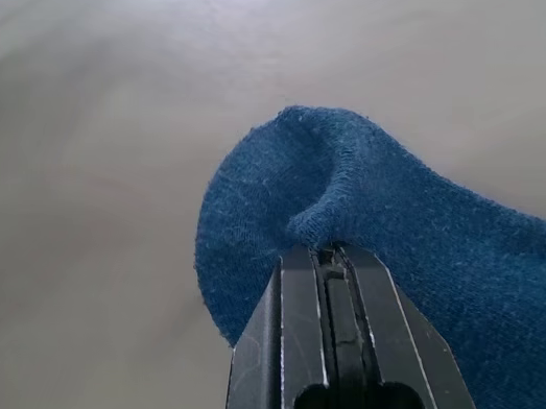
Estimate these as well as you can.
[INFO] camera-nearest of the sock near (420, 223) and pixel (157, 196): the sock near (420, 223)
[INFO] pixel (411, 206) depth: 115 mm
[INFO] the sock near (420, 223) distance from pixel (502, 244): 21 mm
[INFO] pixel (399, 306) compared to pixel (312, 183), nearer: pixel (399, 306)
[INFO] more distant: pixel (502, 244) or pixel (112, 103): pixel (112, 103)
